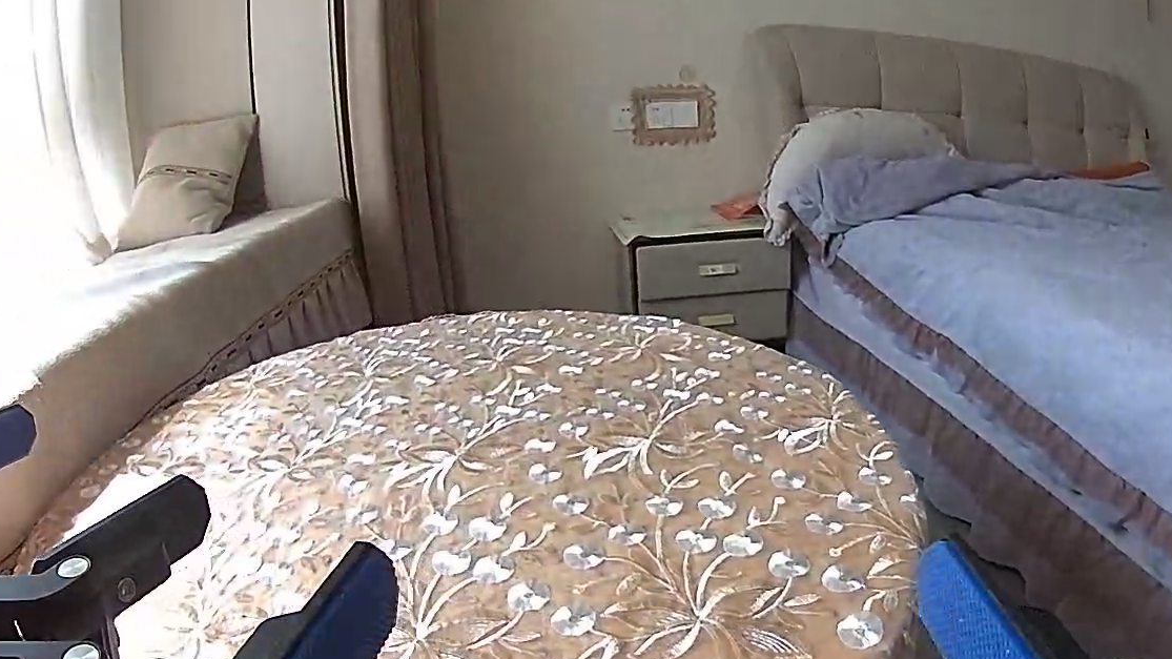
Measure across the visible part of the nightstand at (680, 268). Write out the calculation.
Real span ~ 48.7 cm
Edge pixels: (620, 260), (789, 284)
Apparent span = sqrt((789 - 620)**2 + (284 - 260)**2) = 171 px
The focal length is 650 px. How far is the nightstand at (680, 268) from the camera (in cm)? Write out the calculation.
Distance from the camera = focal length * real span / apparent span = 650 * 48.7 / 171 = 185.1 cm
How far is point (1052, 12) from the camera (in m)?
2.011
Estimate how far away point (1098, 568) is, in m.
0.761
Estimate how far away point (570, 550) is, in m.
0.385
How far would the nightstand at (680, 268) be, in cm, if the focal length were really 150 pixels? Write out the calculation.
Distance from the camera = focal length * real span / apparent span = 150 * 48.7 / 171 = 42.7 cm
